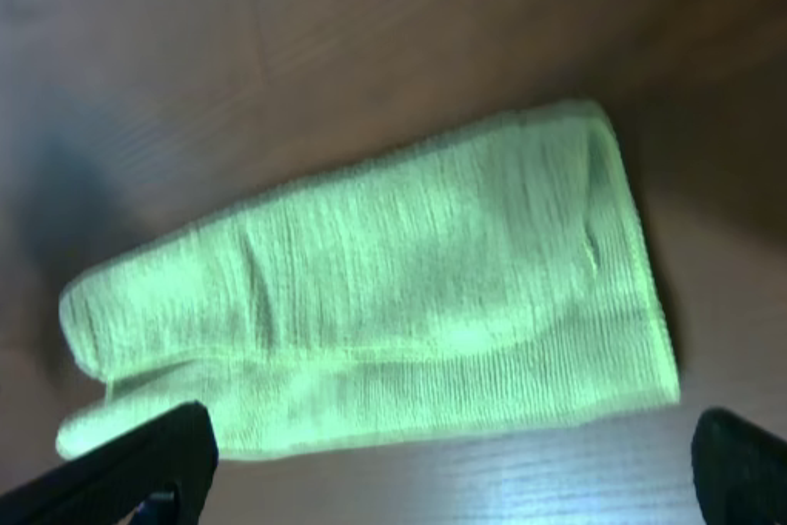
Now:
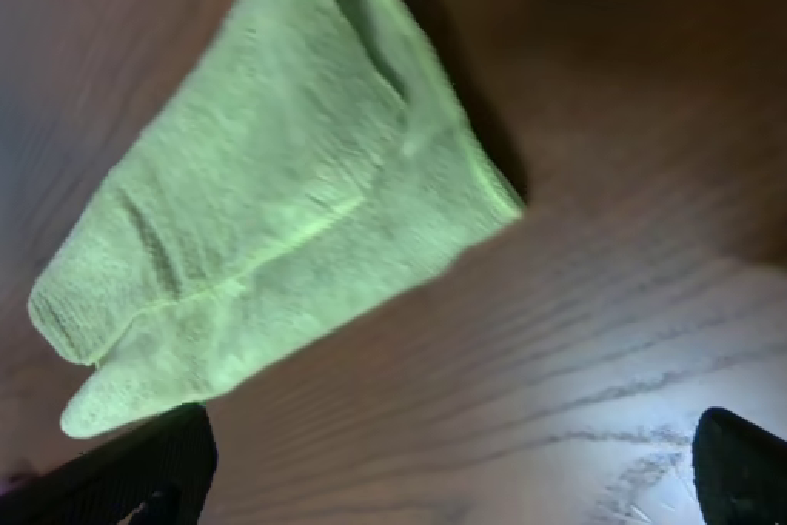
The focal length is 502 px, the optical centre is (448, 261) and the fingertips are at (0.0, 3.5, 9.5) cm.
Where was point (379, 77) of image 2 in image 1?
[586, 245]
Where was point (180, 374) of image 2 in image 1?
[235, 431]
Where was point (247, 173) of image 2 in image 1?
[406, 273]
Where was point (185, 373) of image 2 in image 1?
[241, 430]
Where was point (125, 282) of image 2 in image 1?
[195, 316]
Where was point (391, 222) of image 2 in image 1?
[550, 369]
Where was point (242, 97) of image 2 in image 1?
[438, 213]
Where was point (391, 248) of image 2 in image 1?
[542, 391]
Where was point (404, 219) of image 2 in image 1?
[565, 371]
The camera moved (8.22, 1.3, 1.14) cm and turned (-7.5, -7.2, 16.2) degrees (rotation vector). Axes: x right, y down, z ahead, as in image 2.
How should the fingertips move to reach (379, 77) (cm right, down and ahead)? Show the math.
Match in image 1: (586, 245)
Lens distortion: small
Without the rotation = (586, 245) rotated by (7.5, 7.2, -16.2) degrees = (639, 127)
Disparity in x = 639 - 379 = 260 px
Pixels from centre = 639 - 448 = 191 px
Depth = (focal length × move right - pixels from centre × move ahead) / disparity = (502 × 8.22 - 191 × 1.14) / 260 = (4126.44 - 217.74) / 260 = 3908.7 / 260 = 15.0 cm
Right of the camera = (x - centre x) × depth / focal length = (379 - 448) × 15.0 / 502 = -2.1 cm
Down from the camera = (y - centre y) × depth / focal length = (77 - 261) × 15.0 / 502 = -5.5 cm
From the fingertips = (right, down, depth) - fingertips = (-2.1, -5.5, 15.0) - (0.0, 3.5, 9.5) = (-2.1, -9.0, 5.5) cm
Is that point where the fingertips would close? no
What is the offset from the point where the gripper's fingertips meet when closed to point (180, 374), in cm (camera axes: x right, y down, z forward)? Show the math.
Match in image 1: (235, 431)
Lens distortion: small
Without the rotation = (235, 431) rotated by (7.5, 7.2, -16.2) degrees = (354, 396)
Disparity in x = 354 - 180 = 174 px
Pixels from centre = 354 - 448 = -94 px
Depth = (focal length × move right - pixels from centre × move ahead) / disparity = (502 × 8.22 - (-94) × 1.14) / 174 = (4126.44 - (-107.16)) / 174 = 4233.6 / 174 = 24.3 cm
Right of the camera = (x - centre x) × depth / focal length = (180 - 448) × 24.3 / 502 = -13.0 cm
Down from the camera = (y - centre y) × depth / focal length = (374 - 261) × 24.3 / 502 = 5.5 cm
From the fingertips = (right, down, depth) - fingertips = (-13.0, 5.5, 24.3) - (0.0, 3.5, 9.5) = (-13.0, 2.0, 14.8) cm
Is that point where the fingertips would close? no
